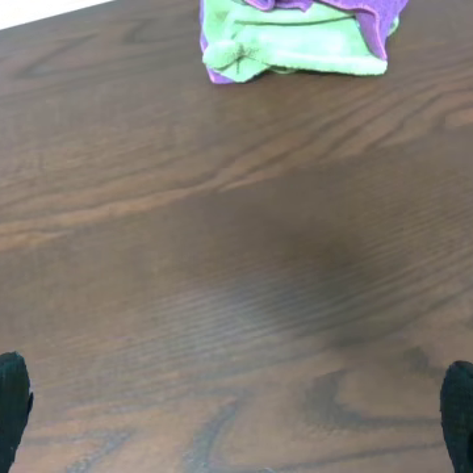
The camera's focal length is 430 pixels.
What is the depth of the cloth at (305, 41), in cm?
43.3
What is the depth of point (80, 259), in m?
0.372
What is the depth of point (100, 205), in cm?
39.9
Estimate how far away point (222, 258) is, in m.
0.359
